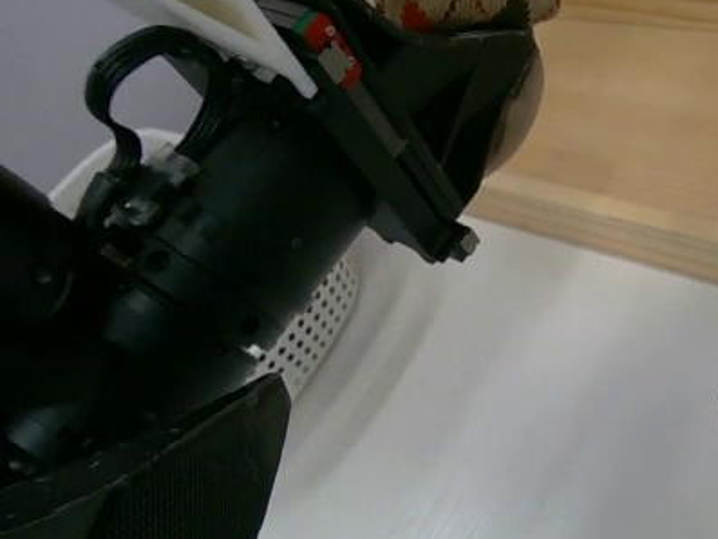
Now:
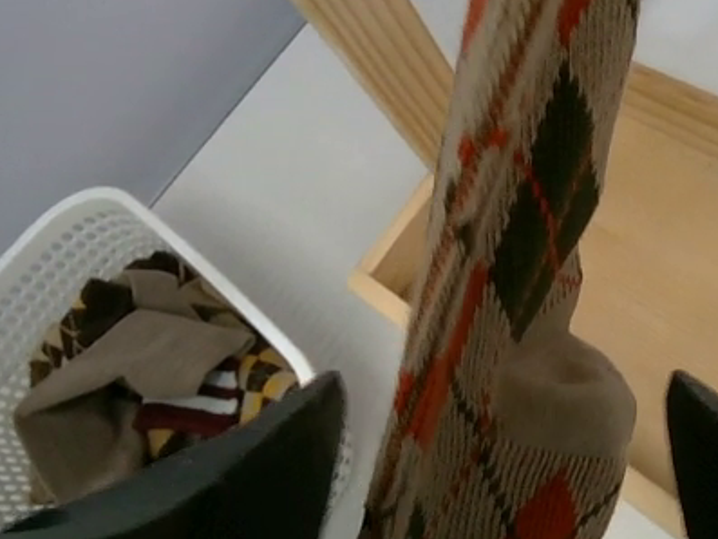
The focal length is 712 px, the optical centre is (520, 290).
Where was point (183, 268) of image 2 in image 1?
hidden
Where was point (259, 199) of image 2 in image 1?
hidden
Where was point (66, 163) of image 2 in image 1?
[90, 151]
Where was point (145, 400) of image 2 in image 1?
hidden
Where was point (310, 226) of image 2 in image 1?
hidden
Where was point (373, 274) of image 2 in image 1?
hidden
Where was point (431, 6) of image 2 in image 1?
out of view
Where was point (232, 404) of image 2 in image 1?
hidden
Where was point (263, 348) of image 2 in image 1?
hidden
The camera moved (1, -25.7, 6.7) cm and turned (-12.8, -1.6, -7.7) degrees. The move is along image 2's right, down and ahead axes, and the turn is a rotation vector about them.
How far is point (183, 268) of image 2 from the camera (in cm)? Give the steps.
Match in image 1: hidden, so can't triangulate
Depth: about 56.7 cm
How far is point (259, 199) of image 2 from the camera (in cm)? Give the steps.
Match in image 1: hidden, so can't triangulate
Depth: about 60.9 cm
